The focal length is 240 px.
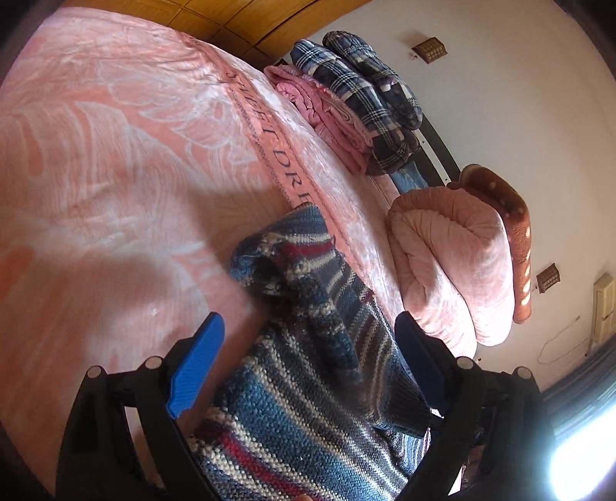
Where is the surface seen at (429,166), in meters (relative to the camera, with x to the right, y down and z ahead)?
(0.825, -0.599, 1.400)

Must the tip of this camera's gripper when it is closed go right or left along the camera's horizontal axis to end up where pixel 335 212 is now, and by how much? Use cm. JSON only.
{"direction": "right", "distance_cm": 4.6}

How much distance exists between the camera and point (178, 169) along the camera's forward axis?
0.157 m

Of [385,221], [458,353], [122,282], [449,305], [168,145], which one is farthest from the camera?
[385,221]

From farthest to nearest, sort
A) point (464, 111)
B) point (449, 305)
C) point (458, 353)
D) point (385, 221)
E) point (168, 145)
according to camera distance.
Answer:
point (464, 111) → point (385, 221) → point (458, 353) → point (449, 305) → point (168, 145)

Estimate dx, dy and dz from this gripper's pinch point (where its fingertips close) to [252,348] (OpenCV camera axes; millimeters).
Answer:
(-35, 25, 6)

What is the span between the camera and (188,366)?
7.3 cm

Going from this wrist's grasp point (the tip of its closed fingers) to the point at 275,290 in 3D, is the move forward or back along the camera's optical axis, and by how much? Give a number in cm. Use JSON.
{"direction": "forward", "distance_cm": 3.4}

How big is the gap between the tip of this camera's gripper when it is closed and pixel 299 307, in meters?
0.028

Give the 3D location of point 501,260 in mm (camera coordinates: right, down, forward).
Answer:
(458, 17, 424)

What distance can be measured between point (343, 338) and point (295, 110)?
0.657 metres

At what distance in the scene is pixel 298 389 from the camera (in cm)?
14.0

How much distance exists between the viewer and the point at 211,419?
0.294 ft

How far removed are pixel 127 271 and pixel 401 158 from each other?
2.426ft

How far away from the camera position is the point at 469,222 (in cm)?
49.1

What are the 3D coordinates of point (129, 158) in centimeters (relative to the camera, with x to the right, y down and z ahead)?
(-12.5, -6.5, 11.9)

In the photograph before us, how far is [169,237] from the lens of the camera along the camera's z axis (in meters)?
0.128

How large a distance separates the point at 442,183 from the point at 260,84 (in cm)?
141.5

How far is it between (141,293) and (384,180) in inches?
49.68

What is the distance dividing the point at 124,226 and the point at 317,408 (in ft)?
0.573

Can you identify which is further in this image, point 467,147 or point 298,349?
point 467,147

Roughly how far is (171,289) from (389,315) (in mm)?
377

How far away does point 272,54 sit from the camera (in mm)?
1454

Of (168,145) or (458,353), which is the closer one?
(168,145)

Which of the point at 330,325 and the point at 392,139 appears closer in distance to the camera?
the point at 330,325

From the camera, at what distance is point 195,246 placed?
142mm

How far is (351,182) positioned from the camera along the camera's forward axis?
66.2 centimetres
